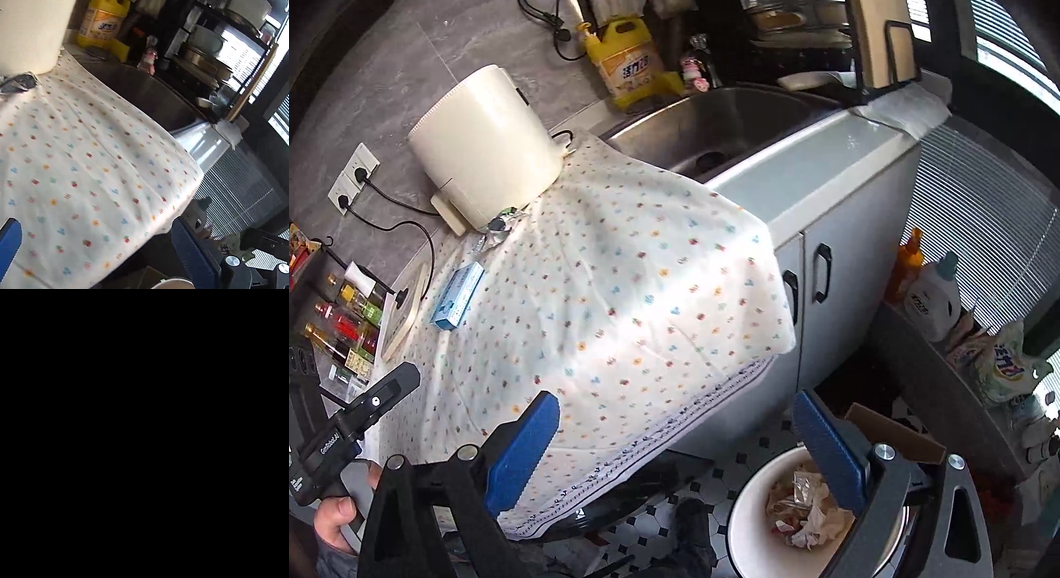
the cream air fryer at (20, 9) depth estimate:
0.230 metres.
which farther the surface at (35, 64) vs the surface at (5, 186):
The surface at (35, 64).
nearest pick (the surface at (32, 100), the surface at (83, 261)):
The surface at (83, 261).
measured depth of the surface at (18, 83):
0.254 metres.
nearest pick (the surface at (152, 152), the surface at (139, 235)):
The surface at (139, 235).
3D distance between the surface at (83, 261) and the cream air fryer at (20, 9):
0.359 metres.
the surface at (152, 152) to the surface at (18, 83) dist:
0.237 metres.
